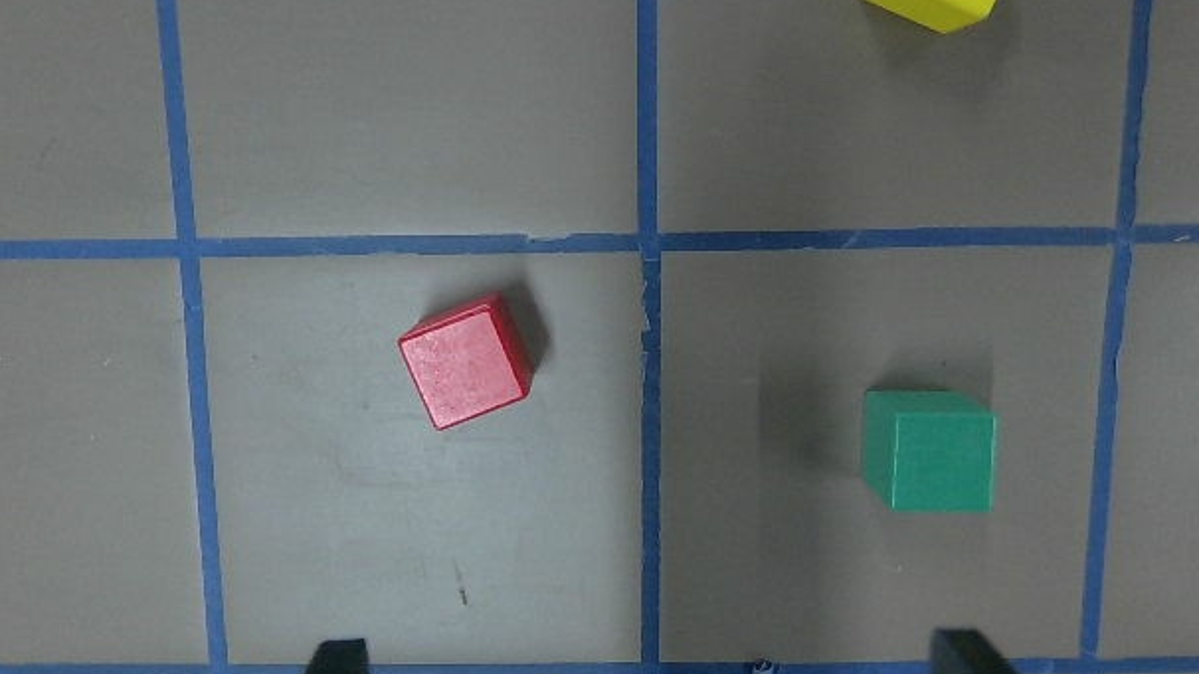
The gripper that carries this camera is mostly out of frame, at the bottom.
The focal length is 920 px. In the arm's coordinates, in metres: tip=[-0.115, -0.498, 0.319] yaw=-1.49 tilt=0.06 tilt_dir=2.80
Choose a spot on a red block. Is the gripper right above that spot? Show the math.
Red block: pixel (467, 356)
Spot straight below the gripper: (609, 338)
Offset right in the image ≈ -0.068 m
Offset up in the image ≈ 0.000 m
Image right, in the arm's axes = (cos(yaw), sin(yaw)) = (cos(-1.49), sin(-1.49)) = (0.081, -0.997)
Image up, in the arm's axes = (-sin(yaw), cos(yaw)) = (0.997, 0.081)
Move = offset right · image right + offset up · image up = -0.068 · (0.081, -0.997) + 0.000 · (0.997, 0.081) = (-0.006, 0.068) m
New position = tip + move = (-0.115, -0.498) + (-0.006, 0.068) = (-0.121, -0.430) m
Distance to move = √((-0.006)² + 0.068²) = 0.068 m
Lined up (within 0.02 m)? 0.068 ≥ 0.02, so no
